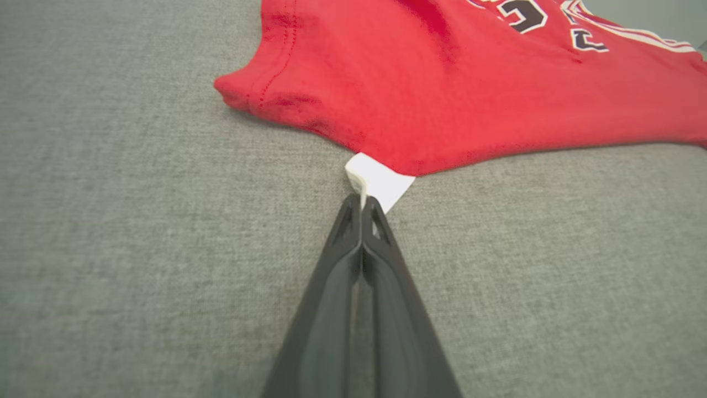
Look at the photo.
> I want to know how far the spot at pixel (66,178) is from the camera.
3.3 in.
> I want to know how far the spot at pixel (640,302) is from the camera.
3.6 in.
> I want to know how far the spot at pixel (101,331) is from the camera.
2.6 in.
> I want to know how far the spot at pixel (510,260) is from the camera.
3.6 in.
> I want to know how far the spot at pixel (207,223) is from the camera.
3.3 in.
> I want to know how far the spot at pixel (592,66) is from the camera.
6.6 in.
